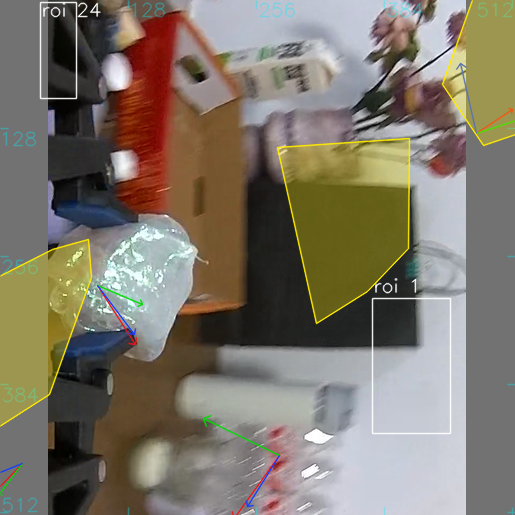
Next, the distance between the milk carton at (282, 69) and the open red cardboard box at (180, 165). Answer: Roughly 8.9 in.
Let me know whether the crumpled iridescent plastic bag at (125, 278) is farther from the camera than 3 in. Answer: Yes.
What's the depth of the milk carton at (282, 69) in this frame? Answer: Roughly 22.7 in.
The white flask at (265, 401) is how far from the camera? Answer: Roughly 19.3 in.
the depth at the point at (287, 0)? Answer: Roughly 34.3 in.
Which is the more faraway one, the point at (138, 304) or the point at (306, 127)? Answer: The point at (306, 127).
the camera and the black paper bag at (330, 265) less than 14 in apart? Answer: No.
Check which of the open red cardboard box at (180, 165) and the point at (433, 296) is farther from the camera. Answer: The point at (433, 296).
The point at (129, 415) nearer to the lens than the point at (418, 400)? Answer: Yes.
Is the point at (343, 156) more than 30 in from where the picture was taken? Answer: No.
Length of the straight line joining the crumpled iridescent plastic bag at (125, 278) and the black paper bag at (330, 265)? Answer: Roughly 18.7 in.
